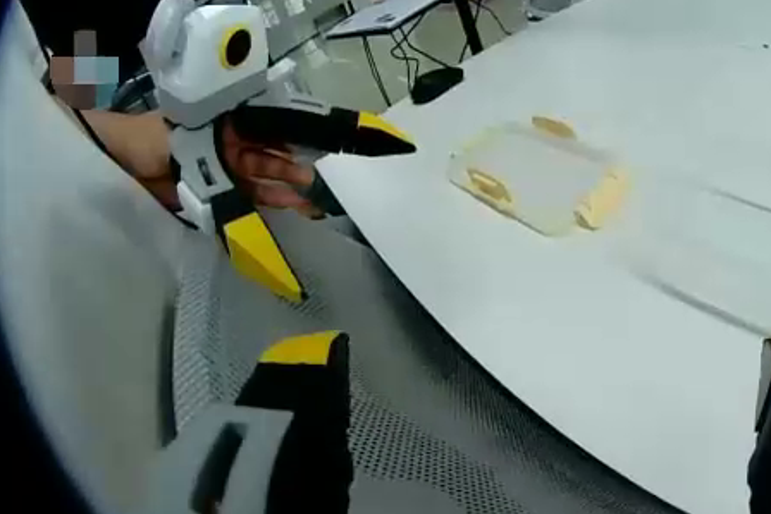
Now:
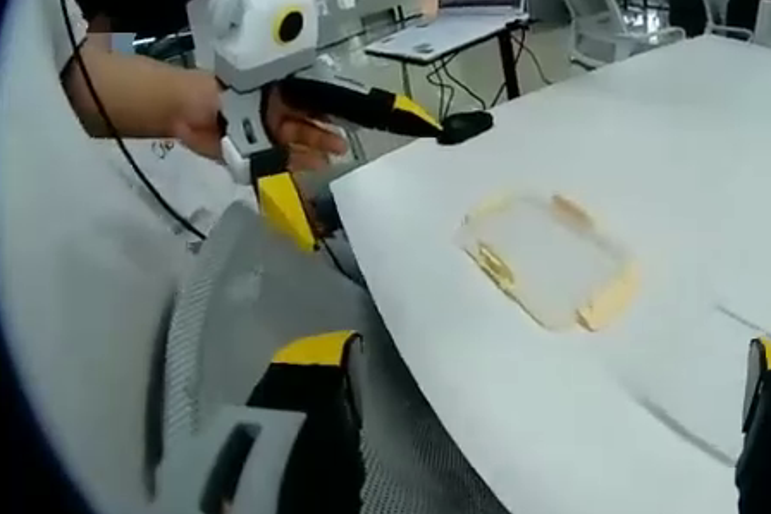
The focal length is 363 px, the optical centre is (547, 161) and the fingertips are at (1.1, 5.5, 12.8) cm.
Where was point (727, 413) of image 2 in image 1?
[733, 280]
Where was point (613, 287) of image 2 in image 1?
[606, 188]
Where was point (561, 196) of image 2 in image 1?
[542, 117]
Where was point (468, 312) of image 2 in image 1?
[469, 237]
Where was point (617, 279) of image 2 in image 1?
[608, 180]
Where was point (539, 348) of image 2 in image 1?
[541, 254]
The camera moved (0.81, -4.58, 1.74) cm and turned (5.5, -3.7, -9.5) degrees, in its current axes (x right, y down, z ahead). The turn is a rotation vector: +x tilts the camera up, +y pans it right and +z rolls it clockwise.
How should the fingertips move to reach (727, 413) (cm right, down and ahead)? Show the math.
Match in image 1: (733, 280)
Lens distortion: too large to triangulate
Depth by eye ≈ 18.7 cm
Right of the camera ≈ 12.7 cm
Down from the camera ≈ 17.8 cm
Offset = (right, down, depth) − fingertips = (12.7, 17.8, 18.7) − (1.1, 5.5, 12.8) = (11.6, 12.3, 5.9) cm
If I closed now, would that point be between the fingertips? no
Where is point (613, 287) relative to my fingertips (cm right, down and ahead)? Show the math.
Match in image 1: (606, 188)
Lens distortion: too large to triangulate
Depth by eye ≈ 30.5 cm
Right of the camera ≈ 5.9 cm
Down from the camera ≈ 11.2 cm
Offset = (right, down, depth) − fingertips = (5.9, 11.2, 30.5) − (1.1, 5.5, 12.8) = (4.8, 5.7, 17.7) cm
If I closed now, would that point be between the fingertips? no
